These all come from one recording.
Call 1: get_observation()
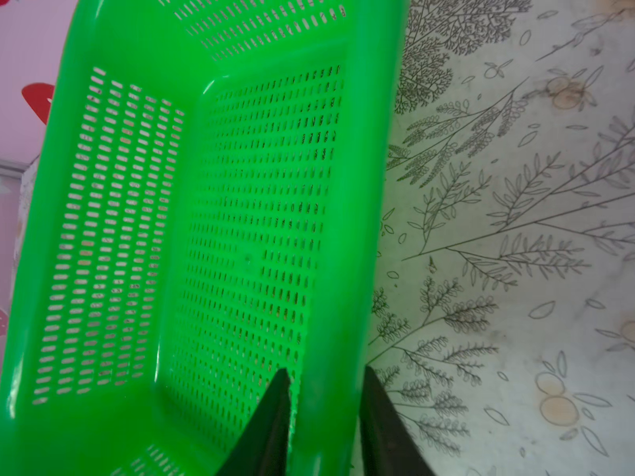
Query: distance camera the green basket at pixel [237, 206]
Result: 0.220 m
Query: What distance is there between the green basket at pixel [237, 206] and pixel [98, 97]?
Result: 0.127 m
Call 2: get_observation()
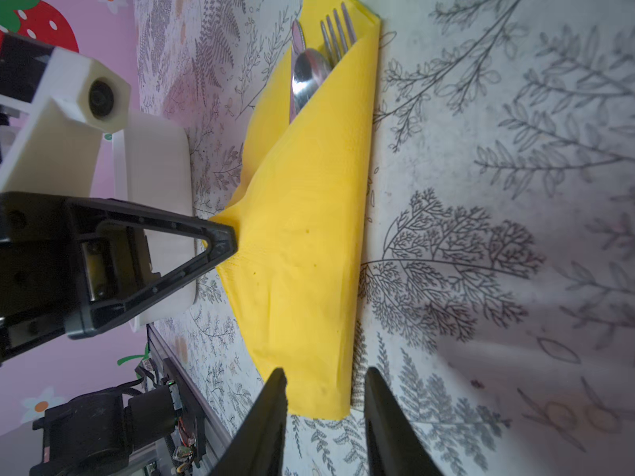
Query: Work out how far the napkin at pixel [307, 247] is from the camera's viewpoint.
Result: 0.134 m
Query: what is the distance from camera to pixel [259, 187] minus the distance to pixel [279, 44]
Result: -0.025 m
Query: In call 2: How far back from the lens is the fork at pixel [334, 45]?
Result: 0.127 m
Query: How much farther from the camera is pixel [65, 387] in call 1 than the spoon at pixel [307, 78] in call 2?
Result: 0.075 m
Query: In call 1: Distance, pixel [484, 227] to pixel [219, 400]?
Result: 0.201 m
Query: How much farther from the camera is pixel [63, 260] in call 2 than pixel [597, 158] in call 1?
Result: 0.021 m
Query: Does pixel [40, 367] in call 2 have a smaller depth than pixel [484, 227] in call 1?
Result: no
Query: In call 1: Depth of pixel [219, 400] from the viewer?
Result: 0.195 m
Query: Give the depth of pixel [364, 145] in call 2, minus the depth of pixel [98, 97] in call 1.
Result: -0.091 m
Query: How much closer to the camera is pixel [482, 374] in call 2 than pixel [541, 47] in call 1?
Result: 0.037 m
